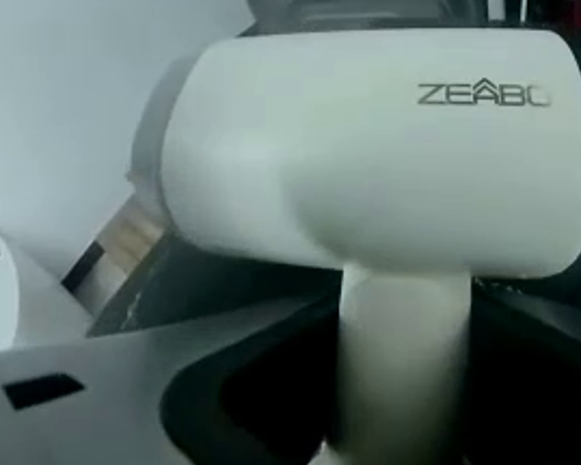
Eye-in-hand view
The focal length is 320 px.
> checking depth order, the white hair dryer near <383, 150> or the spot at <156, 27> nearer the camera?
The white hair dryer near <383, 150>.
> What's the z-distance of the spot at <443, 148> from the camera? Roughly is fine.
7 centimeters.
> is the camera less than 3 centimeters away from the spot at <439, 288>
No.
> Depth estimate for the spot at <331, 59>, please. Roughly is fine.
8 centimeters.
